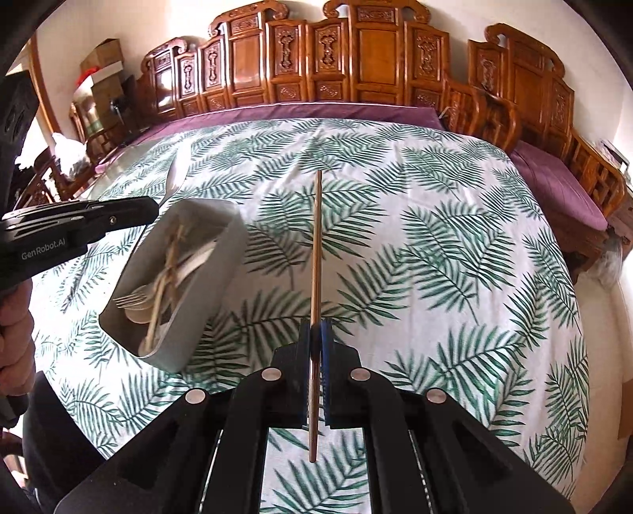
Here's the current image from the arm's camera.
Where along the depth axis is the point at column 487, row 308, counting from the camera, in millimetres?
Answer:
221 mm
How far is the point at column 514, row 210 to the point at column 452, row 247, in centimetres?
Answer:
19.3 cm
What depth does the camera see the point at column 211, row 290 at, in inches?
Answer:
9.4 in
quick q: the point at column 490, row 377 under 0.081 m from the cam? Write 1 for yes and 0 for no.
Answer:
0
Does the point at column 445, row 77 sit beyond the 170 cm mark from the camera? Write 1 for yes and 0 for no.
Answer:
0
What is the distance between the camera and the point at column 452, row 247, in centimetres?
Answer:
27.6 cm
